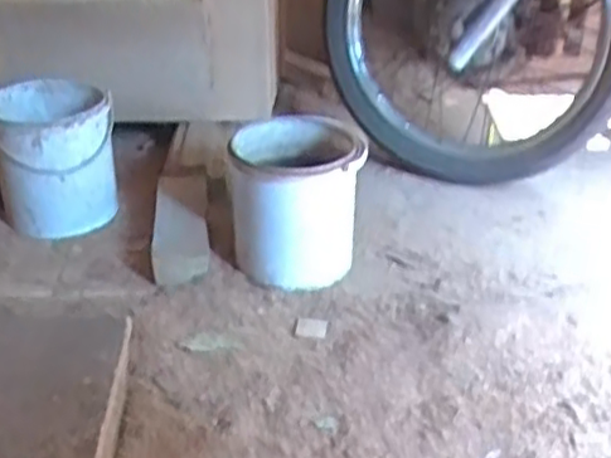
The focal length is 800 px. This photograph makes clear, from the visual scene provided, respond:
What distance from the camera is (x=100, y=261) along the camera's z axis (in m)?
1.13

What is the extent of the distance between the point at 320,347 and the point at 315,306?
0.258 feet

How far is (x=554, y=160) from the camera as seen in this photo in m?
1.13

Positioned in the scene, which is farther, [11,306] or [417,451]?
[11,306]

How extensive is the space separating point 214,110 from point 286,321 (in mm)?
452

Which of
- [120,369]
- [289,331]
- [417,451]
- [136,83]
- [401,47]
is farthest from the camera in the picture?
[401,47]

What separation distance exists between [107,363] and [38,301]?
0.30 meters

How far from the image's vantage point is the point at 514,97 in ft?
4.54

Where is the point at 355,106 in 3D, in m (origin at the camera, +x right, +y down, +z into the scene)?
(0.090, -0.219, 1.434)

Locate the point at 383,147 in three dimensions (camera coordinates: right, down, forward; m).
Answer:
(0.134, -0.139, 1.377)

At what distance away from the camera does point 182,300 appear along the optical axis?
105.9 cm

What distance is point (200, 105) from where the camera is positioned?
1.33 metres

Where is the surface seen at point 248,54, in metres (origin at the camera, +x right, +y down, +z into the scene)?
(-0.094, -0.289, 1.334)

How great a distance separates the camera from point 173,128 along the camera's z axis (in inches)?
53.27

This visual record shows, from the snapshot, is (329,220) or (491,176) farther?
(491,176)

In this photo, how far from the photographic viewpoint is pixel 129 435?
870 mm

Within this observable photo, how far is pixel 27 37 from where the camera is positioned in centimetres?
121.3

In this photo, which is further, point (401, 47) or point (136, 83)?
point (401, 47)

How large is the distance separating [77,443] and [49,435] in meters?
0.03

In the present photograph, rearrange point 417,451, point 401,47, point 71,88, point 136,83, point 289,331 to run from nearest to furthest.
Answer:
point 417,451 < point 289,331 < point 71,88 < point 136,83 < point 401,47

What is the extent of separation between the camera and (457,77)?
131.7cm

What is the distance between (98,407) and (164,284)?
1.143 ft
